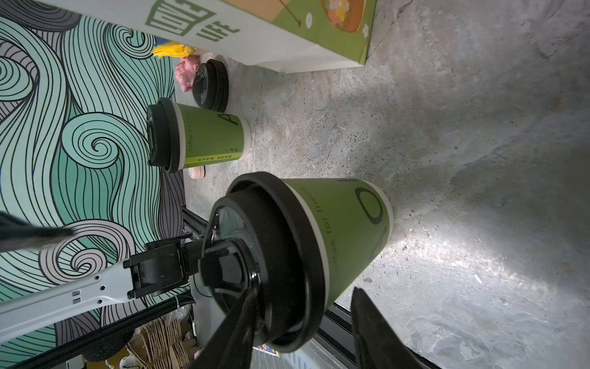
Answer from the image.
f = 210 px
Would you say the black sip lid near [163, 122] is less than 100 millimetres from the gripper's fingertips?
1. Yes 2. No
2
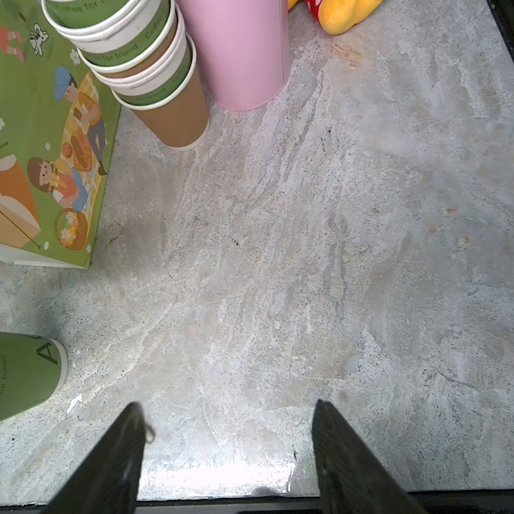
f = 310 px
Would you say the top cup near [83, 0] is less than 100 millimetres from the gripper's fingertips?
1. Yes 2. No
2
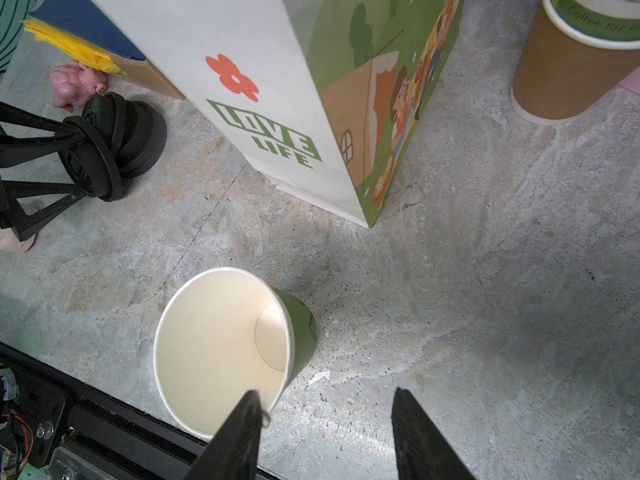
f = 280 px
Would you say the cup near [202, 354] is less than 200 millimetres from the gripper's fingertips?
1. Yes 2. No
1
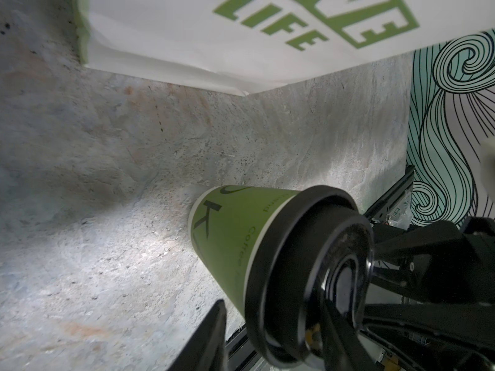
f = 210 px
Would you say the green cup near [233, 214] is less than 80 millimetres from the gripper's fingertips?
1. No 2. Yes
2
